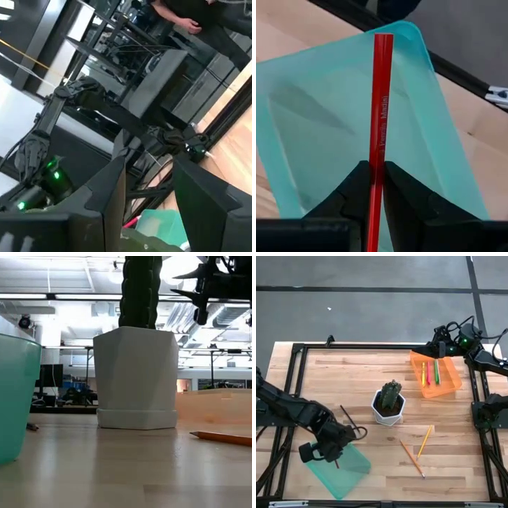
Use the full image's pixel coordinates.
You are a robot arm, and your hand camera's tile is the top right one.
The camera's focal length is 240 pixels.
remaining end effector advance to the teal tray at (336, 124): 178 millimeters.
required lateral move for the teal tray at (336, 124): Left.
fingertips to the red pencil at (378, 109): 32 millimeters.
